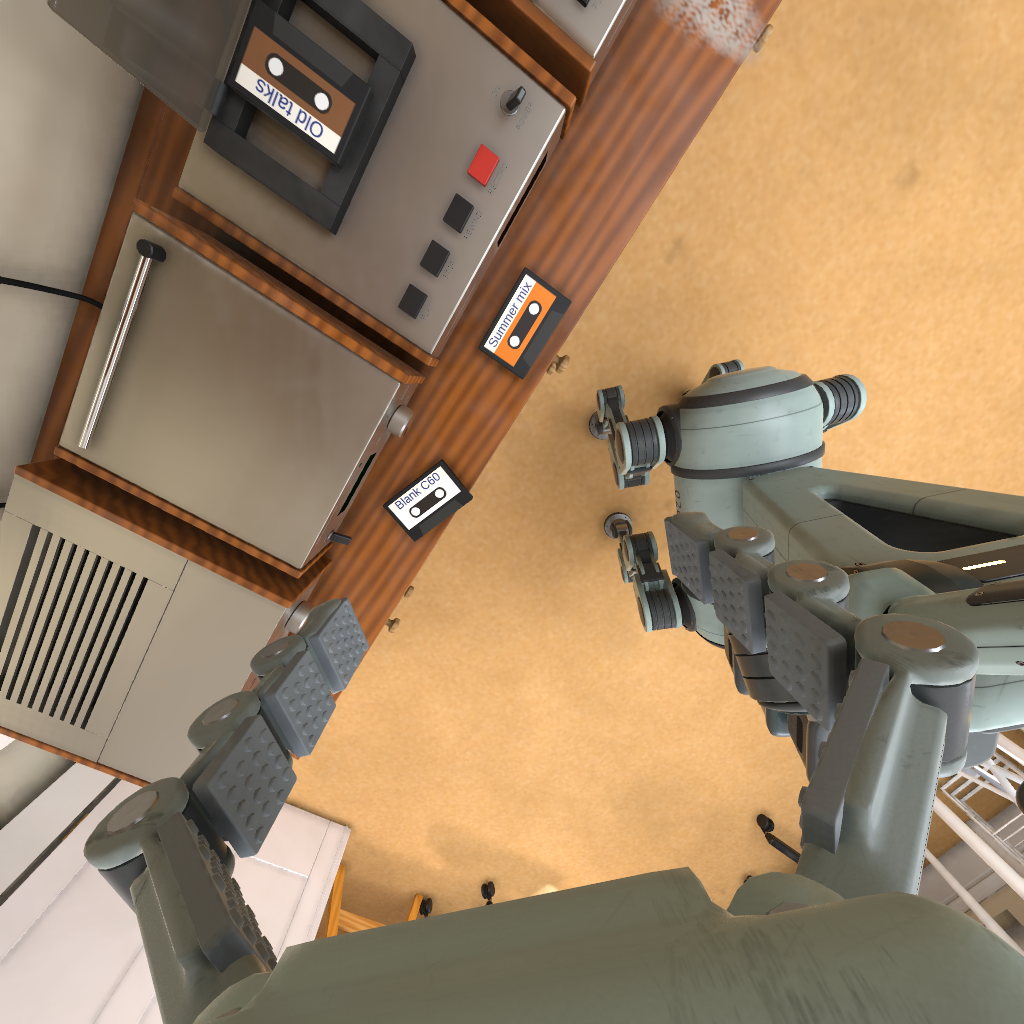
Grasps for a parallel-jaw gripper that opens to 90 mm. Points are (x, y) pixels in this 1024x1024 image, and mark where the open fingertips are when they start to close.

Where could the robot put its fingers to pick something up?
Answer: [[492, 72], [536, 136]]

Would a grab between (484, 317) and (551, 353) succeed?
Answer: Yes

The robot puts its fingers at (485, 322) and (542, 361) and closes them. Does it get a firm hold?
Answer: Yes

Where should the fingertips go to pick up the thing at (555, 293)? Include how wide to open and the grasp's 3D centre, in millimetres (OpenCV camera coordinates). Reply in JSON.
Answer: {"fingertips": [[491, 302], [555, 348]], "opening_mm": 89, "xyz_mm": [14, -217, 467]}

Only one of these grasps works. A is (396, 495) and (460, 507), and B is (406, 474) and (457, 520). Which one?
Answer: B

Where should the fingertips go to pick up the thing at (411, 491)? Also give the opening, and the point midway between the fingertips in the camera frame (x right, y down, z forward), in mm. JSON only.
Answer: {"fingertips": [[405, 475], [449, 526]], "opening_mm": 88, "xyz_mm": [-111, -14, 529]}

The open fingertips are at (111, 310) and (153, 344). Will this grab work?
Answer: Yes

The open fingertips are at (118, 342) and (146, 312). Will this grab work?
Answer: No

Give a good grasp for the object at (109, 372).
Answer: [[105, 343], [139, 362]]

